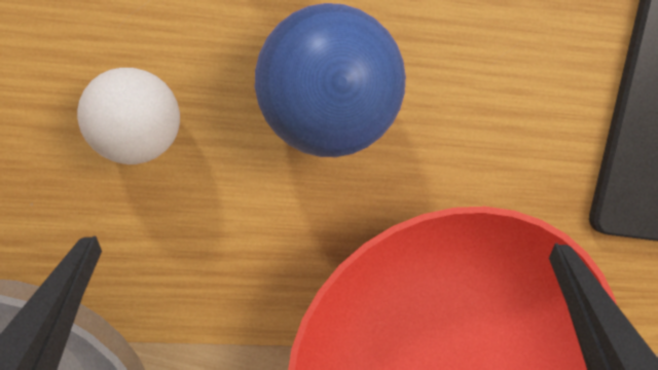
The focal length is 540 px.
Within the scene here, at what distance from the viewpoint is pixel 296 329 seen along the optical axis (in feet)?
0.964

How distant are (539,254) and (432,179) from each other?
0.066 m

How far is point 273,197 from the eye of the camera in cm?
27.9

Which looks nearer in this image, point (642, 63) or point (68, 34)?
point (68, 34)

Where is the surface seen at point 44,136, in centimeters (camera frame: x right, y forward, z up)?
(-13.6, 25.8, 2.3)

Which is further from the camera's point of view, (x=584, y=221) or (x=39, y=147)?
(x=584, y=221)

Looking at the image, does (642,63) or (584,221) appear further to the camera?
(584,221)

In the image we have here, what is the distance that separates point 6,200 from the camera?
0.261 metres

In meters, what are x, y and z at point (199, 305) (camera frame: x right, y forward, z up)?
(-0.068, 0.284, -0.063)

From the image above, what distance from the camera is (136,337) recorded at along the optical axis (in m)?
0.282

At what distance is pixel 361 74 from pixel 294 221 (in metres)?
0.101

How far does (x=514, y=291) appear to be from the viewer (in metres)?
0.299

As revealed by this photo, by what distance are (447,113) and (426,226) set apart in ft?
0.208

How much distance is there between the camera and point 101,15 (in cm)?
25.2

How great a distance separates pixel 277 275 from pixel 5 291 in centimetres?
12.5

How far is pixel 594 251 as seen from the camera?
0.312 meters

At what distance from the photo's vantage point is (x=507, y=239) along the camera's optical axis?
0.910 ft
